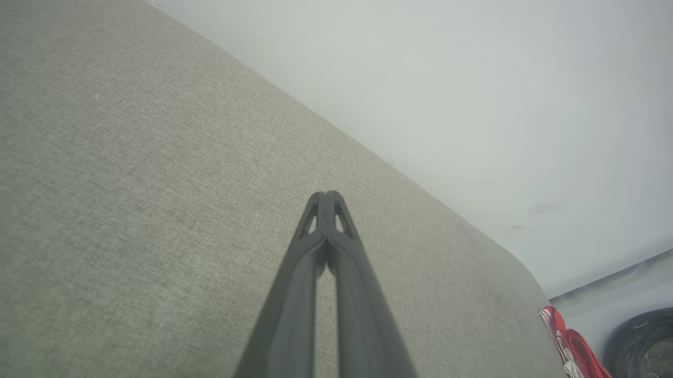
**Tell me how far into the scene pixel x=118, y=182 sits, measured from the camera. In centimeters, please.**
Approximately 17.0 cm.

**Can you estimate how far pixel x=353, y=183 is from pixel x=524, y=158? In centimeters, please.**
Roughly 57.9 cm in a straight line.

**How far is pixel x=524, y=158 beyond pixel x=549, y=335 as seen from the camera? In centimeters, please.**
24.2 cm more distance.

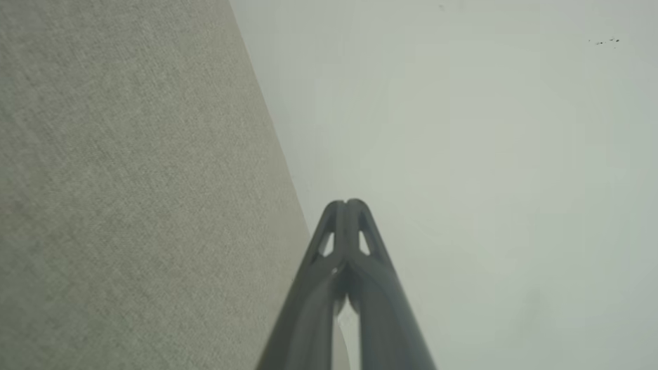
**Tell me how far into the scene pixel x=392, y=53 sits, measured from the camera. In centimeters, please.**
Approximately 55.4 cm.

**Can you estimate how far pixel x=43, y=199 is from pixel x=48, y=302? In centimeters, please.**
Roughly 4.3 cm in a straight line.

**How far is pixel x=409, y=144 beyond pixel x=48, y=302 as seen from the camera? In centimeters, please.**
49.2 cm more distance.

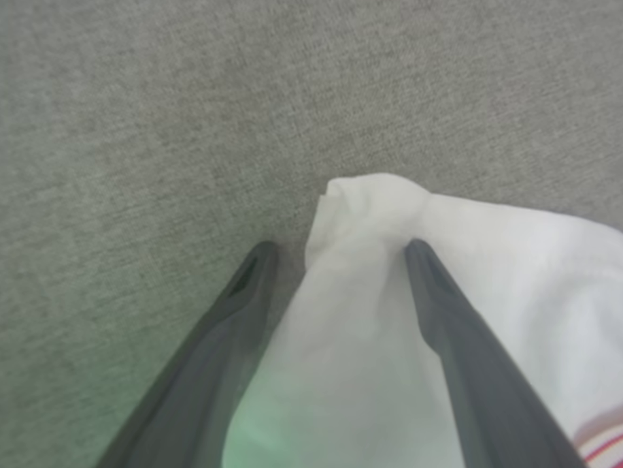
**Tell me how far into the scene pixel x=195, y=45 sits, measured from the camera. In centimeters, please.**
Approximately 9.1 cm.

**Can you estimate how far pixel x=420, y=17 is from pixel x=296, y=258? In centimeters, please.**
Roughly 7.9 cm in a straight line.

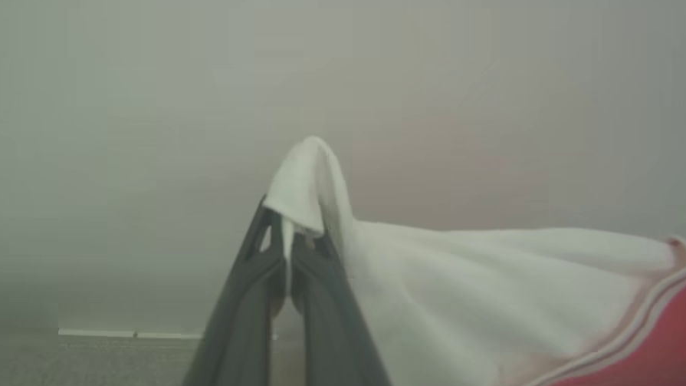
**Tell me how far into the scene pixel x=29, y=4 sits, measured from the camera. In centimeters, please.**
Approximately 23.6 cm.

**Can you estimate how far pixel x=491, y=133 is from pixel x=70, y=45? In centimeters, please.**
Roughly 35.2 cm in a straight line.

